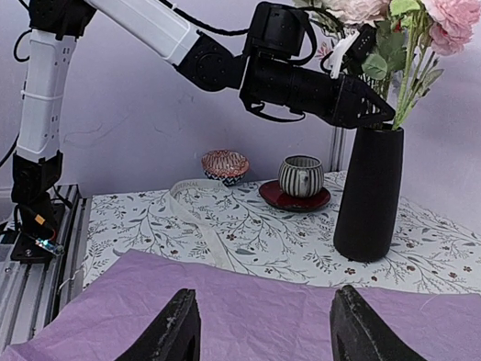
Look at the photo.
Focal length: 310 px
- distance the black vase located at (364, 228) to the patterned bowl located at (224, 165) (inches): 15.7
- the striped cup est. width (inches): 3.7
- distance from camera to the patterned bowl (inches): 29.5
- farther of the striped cup and the black vase: striped cup
